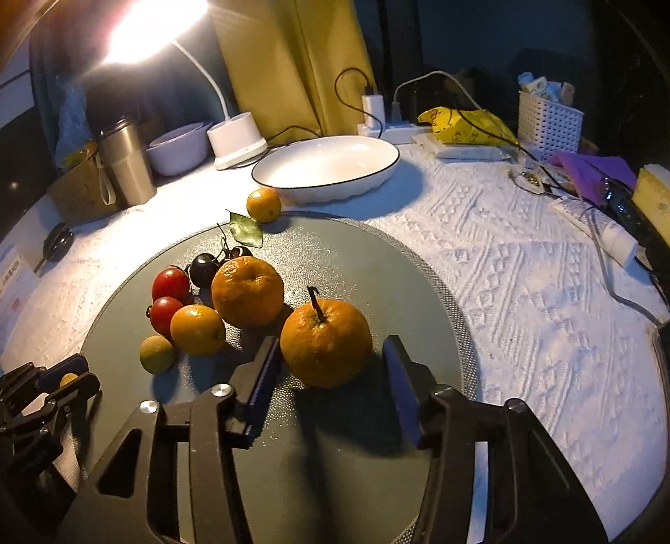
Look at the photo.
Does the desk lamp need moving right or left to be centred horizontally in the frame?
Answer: right
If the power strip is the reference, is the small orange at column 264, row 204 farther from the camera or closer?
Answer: closer
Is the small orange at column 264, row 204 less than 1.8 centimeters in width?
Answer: no
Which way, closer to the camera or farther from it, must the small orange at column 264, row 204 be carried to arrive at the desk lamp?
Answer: farther
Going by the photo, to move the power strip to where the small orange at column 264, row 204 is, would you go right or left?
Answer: left
